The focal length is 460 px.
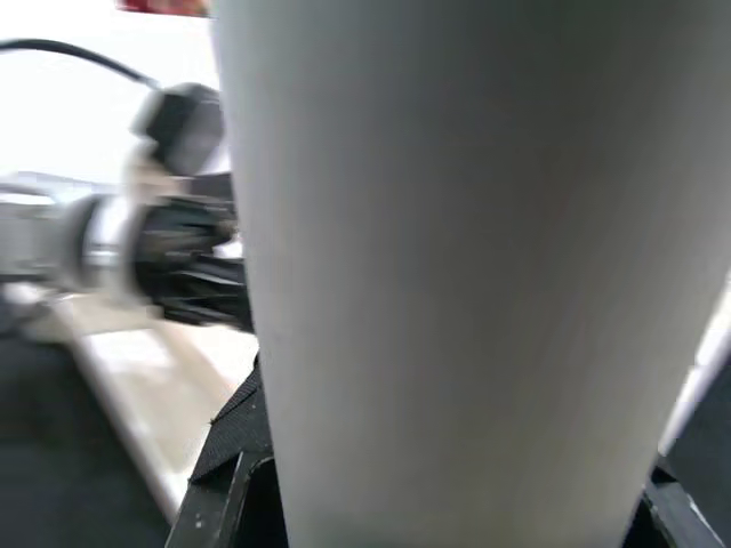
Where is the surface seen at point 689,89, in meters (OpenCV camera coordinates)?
(0.025, -0.014, 0.036)

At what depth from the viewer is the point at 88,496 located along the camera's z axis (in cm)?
22.9

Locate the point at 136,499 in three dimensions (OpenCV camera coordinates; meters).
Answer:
(-0.114, 0.113, 0.231)

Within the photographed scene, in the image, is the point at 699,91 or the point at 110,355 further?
the point at 110,355

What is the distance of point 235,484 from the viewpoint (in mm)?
61

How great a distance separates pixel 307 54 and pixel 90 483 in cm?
26.8

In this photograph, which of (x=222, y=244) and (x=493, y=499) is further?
(x=222, y=244)

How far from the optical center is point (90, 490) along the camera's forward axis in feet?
0.761

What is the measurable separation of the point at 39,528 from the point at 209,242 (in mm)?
152

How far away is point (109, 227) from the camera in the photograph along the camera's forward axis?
0.699 feet

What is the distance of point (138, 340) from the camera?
12.24 inches

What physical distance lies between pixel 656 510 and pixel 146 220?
21.5 centimetres

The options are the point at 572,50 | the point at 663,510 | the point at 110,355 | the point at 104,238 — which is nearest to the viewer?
the point at 572,50

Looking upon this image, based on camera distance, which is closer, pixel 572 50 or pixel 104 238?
pixel 572 50

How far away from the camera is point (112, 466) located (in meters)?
0.243

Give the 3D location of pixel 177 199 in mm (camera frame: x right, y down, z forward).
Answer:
(-89, -34, 220)

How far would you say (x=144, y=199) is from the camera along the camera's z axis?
216mm

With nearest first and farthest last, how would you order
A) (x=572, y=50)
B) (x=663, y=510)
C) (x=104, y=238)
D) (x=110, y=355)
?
(x=572, y=50) < (x=663, y=510) < (x=104, y=238) < (x=110, y=355)

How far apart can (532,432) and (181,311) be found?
0.677 ft

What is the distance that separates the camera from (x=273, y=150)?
4.4cm

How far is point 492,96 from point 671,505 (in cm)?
6.0

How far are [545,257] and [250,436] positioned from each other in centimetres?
4.9

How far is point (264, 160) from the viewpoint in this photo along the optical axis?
45 millimetres
